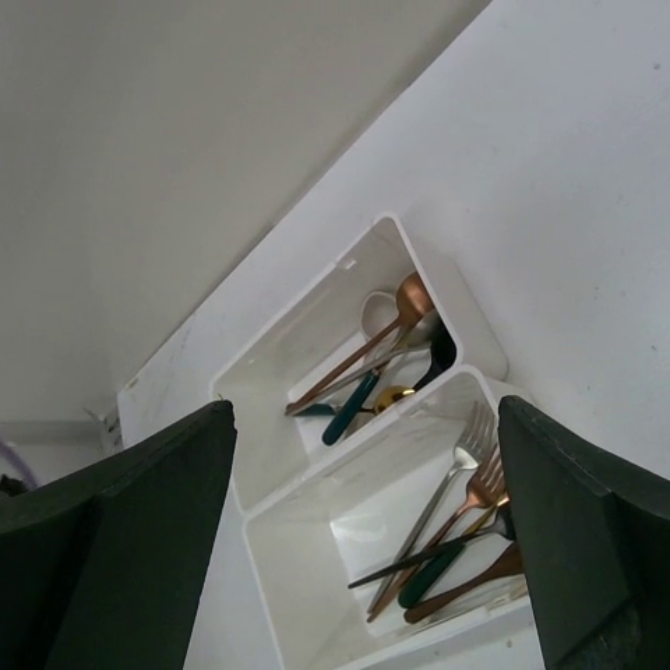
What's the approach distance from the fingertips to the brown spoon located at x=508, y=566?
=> 49mm
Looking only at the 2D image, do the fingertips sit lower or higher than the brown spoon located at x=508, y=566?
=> higher
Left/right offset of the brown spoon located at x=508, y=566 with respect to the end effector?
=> 96mm right
